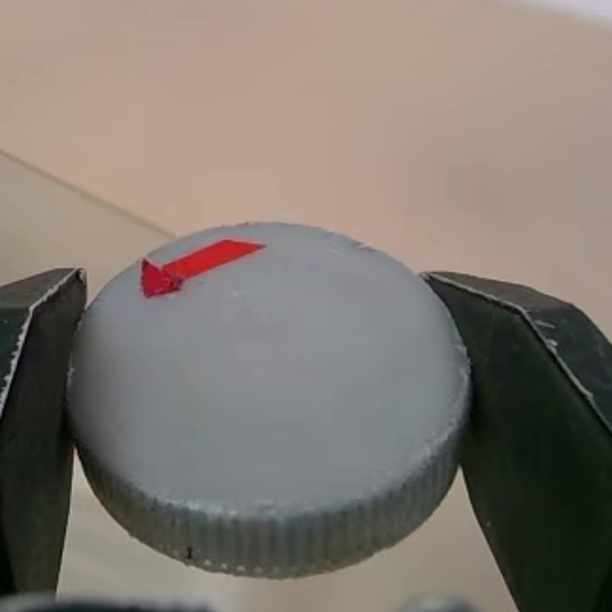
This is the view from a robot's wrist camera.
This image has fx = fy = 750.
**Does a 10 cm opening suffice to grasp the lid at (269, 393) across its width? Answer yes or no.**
yes

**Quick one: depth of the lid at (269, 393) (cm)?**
Around 8.2 cm.

